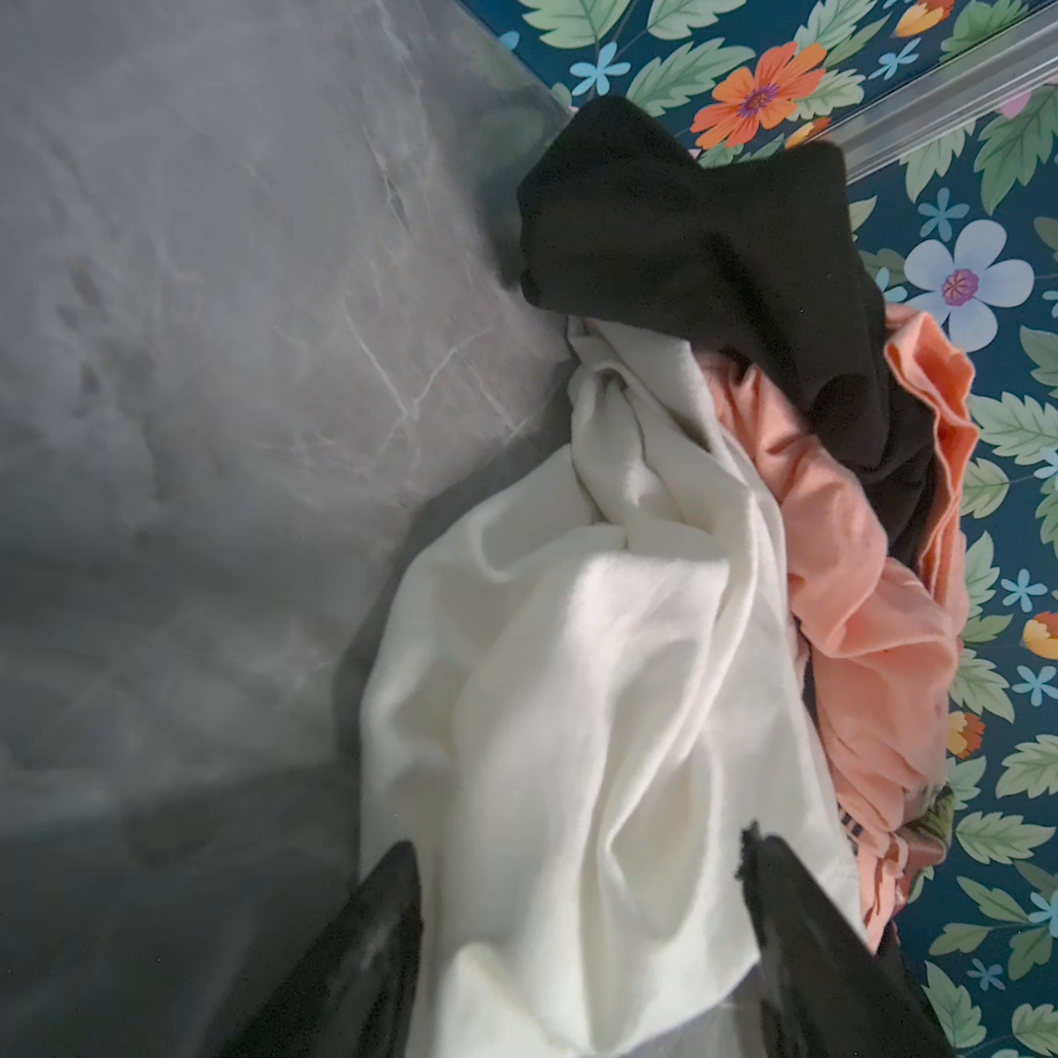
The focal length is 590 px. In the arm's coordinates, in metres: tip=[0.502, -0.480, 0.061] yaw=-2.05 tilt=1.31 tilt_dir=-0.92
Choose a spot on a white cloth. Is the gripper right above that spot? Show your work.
White cloth: at (589, 729)
Spot straight below the gripper: (590, 877)
Gap right in the picture ≈ 0.006 m
Gap up in the picture ≈ 0.025 m
Picture right, in the arm's axes = (cos(yaw), sin(yaw)) = (cos(-2.05), sin(-2.05)) = (-0.461, -0.887)
Picture up, in the arm's axes = (-sin(yaw), cos(yaw)) = (0.887, -0.461)
Move = gap right × picture right + gap up × picture up = 0.006 × (-0.461, -0.887) + 0.025 × (0.887, -0.461) = (0.019, -0.017) m
New position = tip + move = (0.502, -0.480) + (0.019, -0.017) = (0.521, -0.497) m
Length of the move = √(0.019² + (-0.017)²) = 0.025 m
Lined up (within 0.02 m)? 0.025 ≥ 0.02, so no
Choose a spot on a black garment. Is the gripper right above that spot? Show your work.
Black garment: at (718, 258)
Spot straight below the gripper: (590, 877)
Gap right in the picture ≈ 0.007 m
Gap up in the picture ≈ 0.137 m
Picture right, in the arm's axes = (cos(yaw), sin(yaw)) = (cos(-2.05), sin(-2.05)) = (-0.461, -0.887)
Picture up, in the arm's axes = (-sin(yaw), cos(yaw)) = (0.887, -0.461)
Move = gap right × picture right + gap up × picture up = 0.007 × (-0.461, -0.887) + 0.137 × (0.887, -0.461) = (0.118, -0.069) m
New position = tip + move = (0.502, -0.480) + (0.118, -0.069) = (0.620, -0.549) m
Length of the move = √(0.118² + (-0.069)²) = 0.137 m
Lined up (within 0.02 m)? 0.137 ≥ 0.02, so no
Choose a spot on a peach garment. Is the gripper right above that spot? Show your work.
Peach garment: at (883, 619)
Spot straight below the gripper: (590, 877)
Gap right in the picture ≈ 0.096 m
Gap up in the picture ≈ 0.070 m
Picture right, in the arm's axes = (cos(yaw), sin(yaw)) = (cos(-2.05), sin(-2.05)) = (-0.461, -0.887)
Picture up, in the arm's axes = (-sin(yaw), cos(yaw)) = (0.887, -0.461)
Move = gap right × picture right + gap up × picture up = 0.096 × (-0.461, -0.887) + 0.070 × (0.887, -0.461) = (0.018, -0.117) m
New position = tip + move = (0.502, -0.480) + (0.018, -0.117) = (0.520, -0.597) m
Length of the move = √(0.018² + (-0.117)²) = 0.118 m
Lined up (within 0.02 m)? 0.118 ≥ 0.02, so no
